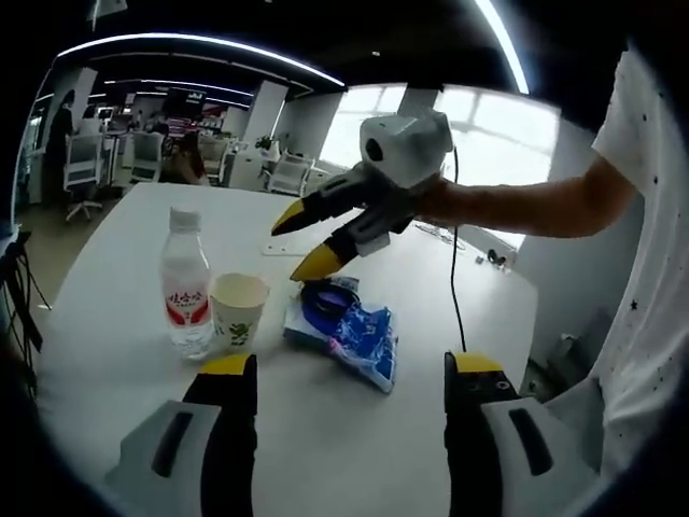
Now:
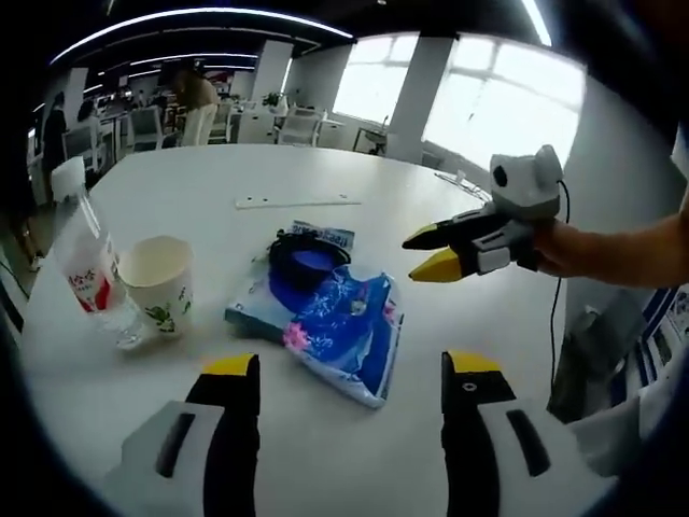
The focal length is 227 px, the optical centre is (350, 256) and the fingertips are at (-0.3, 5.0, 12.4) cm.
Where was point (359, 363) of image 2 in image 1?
[378, 358]
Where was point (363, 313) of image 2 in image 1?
[374, 333]
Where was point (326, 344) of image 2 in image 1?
[356, 349]
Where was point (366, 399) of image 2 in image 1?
[383, 382]
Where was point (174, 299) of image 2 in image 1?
[256, 319]
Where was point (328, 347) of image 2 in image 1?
[356, 352]
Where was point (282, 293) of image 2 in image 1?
[316, 320]
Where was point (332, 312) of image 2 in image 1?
[354, 332]
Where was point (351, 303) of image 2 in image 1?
[366, 326]
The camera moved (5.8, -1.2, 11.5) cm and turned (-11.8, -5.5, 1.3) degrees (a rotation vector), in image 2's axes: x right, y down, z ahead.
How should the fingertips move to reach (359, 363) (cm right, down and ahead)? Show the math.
Same point in image 1: (378, 358)
Lens distortion: too large to triangulate
Depth by eye ≈ 16.8 cm
Right of the camera ≈ 0.7 cm
Down from the camera ≈ 8.7 cm
Offset = (right, down, depth) - fingertips = (0.7, 8.7, 16.8) - (-0.3, 5.0, 12.4) = (1.0, 3.7, 4.4) cm
Between the fingers? no
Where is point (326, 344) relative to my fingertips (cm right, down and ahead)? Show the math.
Same point in image 1: (356, 349)
Lens distortion: too large to triangulate
Depth by eye ≈ 17.8 cm
Right of the camera ≈ -2.0 cm
Down from the camera ≈ 7.3 cm
Offset = (right, down, depth) - fingertips = (-2.0, 7.3, 17.8) - (-0.3, 5.0, 12.4) = (-1.7, 2.3, 5.4) cm
Between the fingers? no
